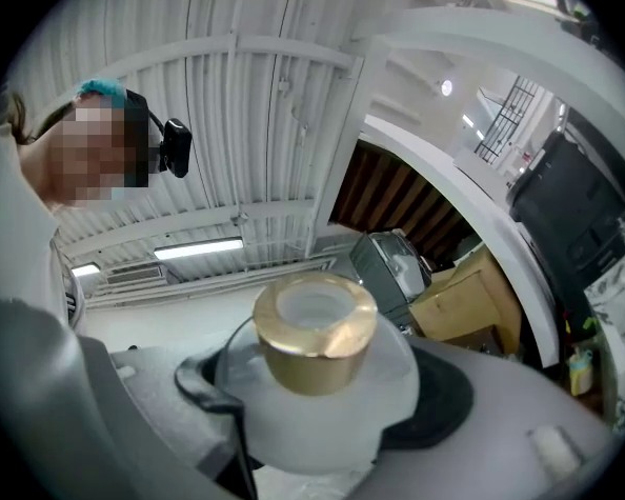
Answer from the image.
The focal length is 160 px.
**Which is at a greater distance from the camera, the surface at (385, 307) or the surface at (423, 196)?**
the surface at (423, 196)

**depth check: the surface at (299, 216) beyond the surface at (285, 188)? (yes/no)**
yes

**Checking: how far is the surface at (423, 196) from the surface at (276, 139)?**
2.04 metres

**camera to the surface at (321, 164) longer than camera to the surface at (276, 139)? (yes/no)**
yes

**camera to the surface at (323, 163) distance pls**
1.70 metres

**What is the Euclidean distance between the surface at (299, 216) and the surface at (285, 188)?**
0.57 metres

